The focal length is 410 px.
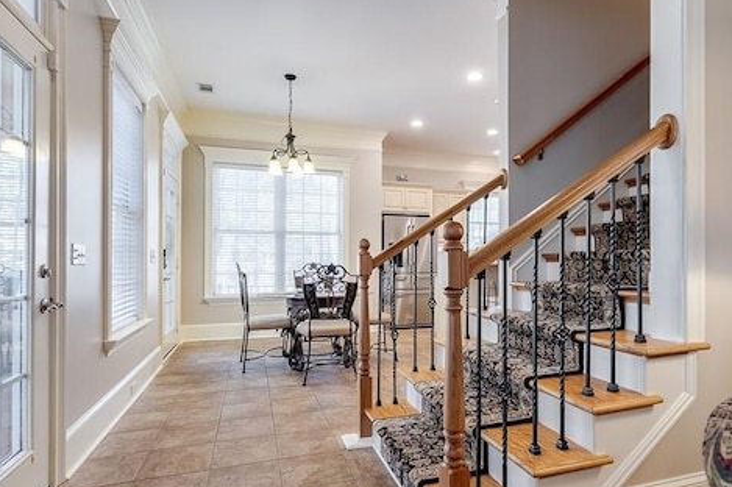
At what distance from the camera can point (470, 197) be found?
2653mm

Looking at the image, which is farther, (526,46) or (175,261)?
(175,261)

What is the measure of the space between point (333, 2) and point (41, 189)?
7.42ft

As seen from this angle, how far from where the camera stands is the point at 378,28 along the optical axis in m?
3.46

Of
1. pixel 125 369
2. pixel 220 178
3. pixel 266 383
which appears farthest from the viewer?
pixel 220 178

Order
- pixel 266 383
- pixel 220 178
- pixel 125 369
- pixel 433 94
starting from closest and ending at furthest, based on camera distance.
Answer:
1. pixel 125 369
2. pixel 266 383
3. pixel 433 94
4. pixel 220 178

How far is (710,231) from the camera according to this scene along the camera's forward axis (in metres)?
1.55

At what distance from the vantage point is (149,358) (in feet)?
12.3

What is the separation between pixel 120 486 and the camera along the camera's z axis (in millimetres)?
2015

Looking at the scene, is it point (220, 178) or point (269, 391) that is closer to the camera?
point (269, 391)

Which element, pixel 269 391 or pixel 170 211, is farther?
pixel 170 211

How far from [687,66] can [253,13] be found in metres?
2.94

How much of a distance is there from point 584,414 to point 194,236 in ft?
17.2

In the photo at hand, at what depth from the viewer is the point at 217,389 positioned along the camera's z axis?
3.51 metres

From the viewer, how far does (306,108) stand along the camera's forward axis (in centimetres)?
525

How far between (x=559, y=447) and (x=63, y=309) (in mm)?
2306

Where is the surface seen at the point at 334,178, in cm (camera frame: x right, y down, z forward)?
(-43, -92, 607)

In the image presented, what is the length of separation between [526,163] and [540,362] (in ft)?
4.23

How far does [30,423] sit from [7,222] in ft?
2.83

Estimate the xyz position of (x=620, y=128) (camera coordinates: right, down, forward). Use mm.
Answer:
(1763, -789, 2770)

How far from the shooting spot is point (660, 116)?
163 cm

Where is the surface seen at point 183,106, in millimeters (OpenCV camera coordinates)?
(-2199, -1649, 5294)

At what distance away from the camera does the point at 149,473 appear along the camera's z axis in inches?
83.8
